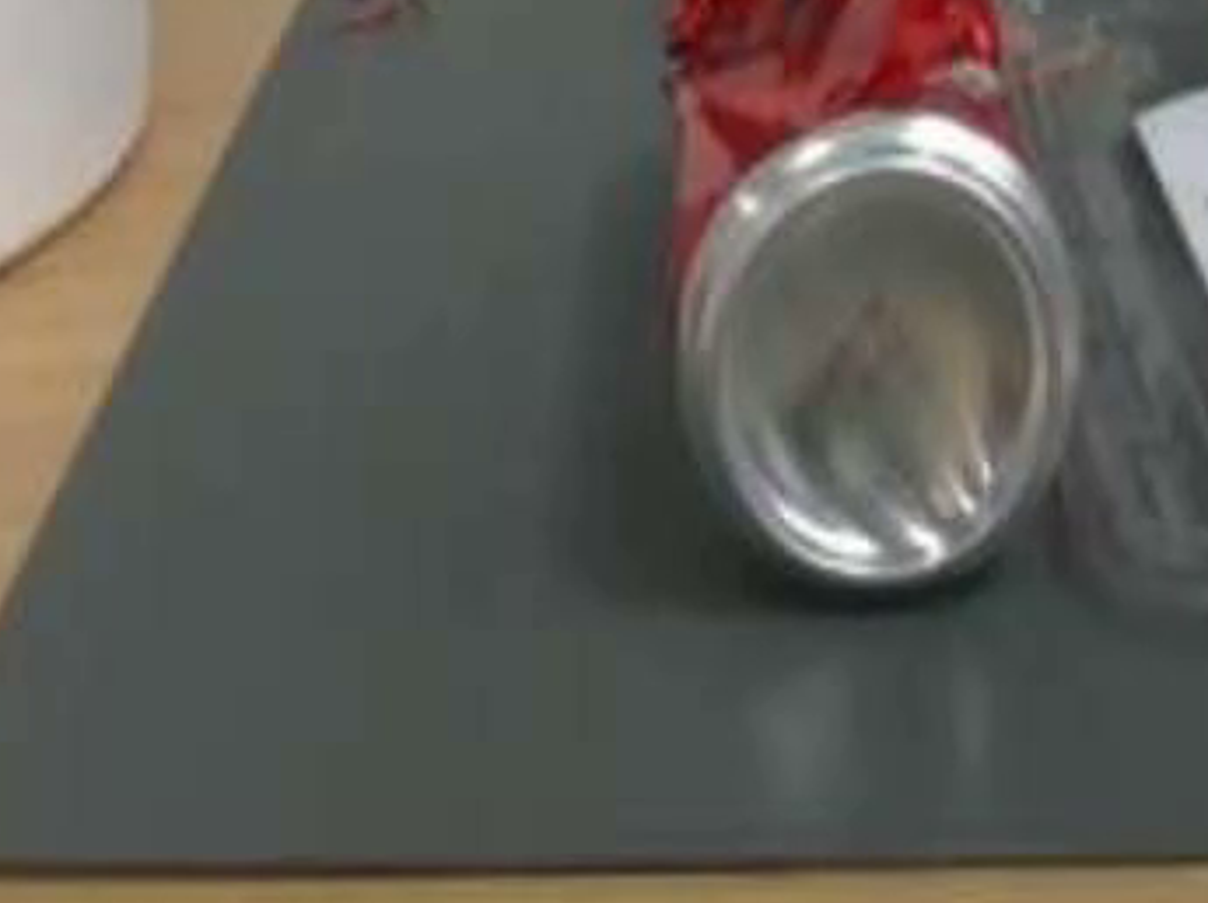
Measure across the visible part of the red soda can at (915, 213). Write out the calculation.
Real size ~ 5.1 cm
Edges: (675, 221), (1049, 209)
Apparent size = sqrt((1049 - 675)**2 + (221 - 209)**2) = 374 px
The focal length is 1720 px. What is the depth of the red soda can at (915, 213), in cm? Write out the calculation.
Distance = focal length * real size / apparent size = 1720 * 5.1 / 374 = 23.5 cm
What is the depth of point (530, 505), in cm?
28.0
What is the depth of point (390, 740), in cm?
23.9
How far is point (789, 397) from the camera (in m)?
0.240
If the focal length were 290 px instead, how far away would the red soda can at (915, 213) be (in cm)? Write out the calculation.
Distance = focal length * real size / apparent size = 290 * 5.1 / 374 = 4.0 cm
